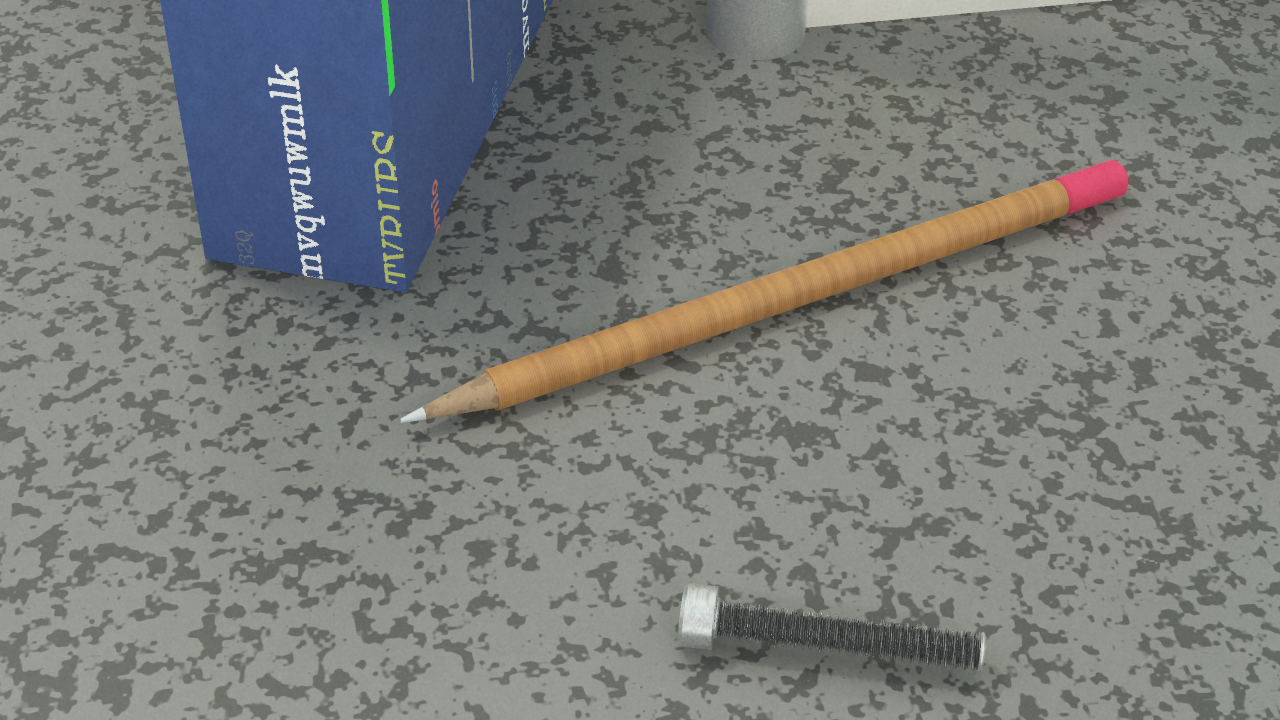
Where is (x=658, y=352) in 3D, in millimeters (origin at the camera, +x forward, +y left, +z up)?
(330, -3, 1)

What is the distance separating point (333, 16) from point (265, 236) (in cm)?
5.1

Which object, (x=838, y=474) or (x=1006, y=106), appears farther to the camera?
(x=1006, y=106)

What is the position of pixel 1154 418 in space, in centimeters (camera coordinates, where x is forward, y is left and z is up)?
(32.4, -8.6, -1.0)

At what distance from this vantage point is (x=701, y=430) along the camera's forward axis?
0.32 m

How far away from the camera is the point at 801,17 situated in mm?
400

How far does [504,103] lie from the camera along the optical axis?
38.8cm

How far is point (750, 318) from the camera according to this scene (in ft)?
1.10

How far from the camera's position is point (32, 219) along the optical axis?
0.36 meters

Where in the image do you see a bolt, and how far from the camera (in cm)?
(811, 630), 28.1 cm

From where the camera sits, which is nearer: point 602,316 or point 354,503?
point 354,503

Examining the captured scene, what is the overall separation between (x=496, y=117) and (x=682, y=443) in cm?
9.7

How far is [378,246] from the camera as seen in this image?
33.8 centimetres

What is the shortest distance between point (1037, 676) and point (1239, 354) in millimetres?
84

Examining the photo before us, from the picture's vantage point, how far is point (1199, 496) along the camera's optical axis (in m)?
0.31

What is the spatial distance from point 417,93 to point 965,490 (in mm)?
113

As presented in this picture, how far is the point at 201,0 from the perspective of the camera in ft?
1.02
